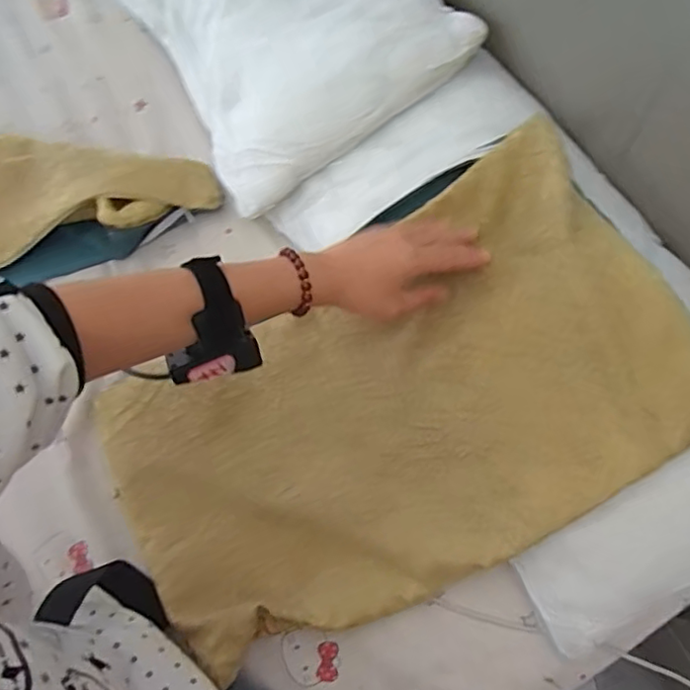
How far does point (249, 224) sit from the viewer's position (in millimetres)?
697

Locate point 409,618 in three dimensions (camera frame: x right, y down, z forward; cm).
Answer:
(6.1, 24.7, 53.7)

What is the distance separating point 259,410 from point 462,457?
213 millimetres

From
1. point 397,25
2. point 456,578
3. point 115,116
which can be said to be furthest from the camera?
point 115,116

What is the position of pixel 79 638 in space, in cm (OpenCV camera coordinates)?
(-14.0, 15.7, 33.7)

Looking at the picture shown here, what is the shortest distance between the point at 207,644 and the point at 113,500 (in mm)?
182

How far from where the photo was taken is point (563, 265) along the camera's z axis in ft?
1.619

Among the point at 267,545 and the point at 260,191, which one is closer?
the point at 267,545

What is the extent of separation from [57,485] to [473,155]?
0.505 metres

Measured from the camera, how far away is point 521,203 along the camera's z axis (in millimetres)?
534

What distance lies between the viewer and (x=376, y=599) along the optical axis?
1.736 feet

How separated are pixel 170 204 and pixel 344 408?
30.0 centimetres

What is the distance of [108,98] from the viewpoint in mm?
776

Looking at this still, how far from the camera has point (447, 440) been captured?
0.543m

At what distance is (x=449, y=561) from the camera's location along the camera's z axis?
0.520 m

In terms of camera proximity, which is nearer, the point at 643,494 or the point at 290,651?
the point at 643,494

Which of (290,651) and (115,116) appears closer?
(290,651)

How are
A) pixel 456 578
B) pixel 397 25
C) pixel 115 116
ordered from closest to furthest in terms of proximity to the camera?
pixel 456 578 → pixel 397 25 → pixel 115 116

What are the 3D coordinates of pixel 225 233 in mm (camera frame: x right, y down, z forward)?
(-131, -126, 696)

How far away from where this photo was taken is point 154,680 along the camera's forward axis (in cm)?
45.1

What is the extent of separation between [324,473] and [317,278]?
0.659 feet

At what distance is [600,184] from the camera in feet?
1.834

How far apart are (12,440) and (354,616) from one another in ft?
1.096
